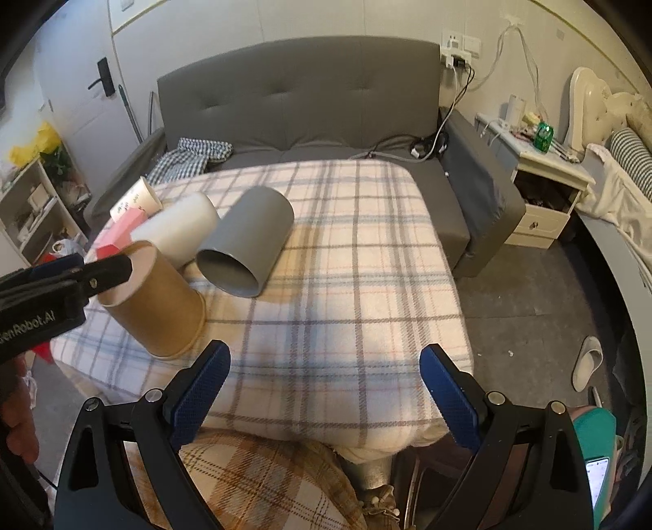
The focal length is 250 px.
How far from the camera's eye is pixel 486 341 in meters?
0.686

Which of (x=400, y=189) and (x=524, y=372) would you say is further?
(x=524, y=372)

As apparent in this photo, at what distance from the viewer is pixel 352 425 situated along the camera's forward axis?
6.54 inches

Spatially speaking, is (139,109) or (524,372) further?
(139,109)

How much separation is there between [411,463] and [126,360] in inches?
21.81

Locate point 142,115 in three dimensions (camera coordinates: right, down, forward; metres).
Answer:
(-0.936, -0.805, 0.824)

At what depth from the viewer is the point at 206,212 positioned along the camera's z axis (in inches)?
9.90

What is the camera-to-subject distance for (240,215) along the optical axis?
223mm

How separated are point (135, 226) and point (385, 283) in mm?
342

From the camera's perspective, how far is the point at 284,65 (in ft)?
2.171

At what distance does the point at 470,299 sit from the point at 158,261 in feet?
2.936

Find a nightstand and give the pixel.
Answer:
(546,179)

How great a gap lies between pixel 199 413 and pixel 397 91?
978mm

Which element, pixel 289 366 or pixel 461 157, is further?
pixel 461 157

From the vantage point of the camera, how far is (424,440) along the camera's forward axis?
0.567ft

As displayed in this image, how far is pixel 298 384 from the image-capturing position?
190 mm

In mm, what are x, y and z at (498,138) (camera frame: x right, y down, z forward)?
(648, -510, 674)

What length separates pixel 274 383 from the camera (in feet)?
0.625
